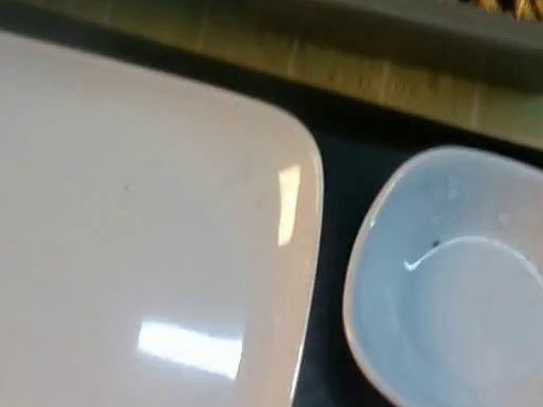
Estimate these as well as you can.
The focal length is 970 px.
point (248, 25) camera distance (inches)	19.2
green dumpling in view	no
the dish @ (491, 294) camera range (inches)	17.7
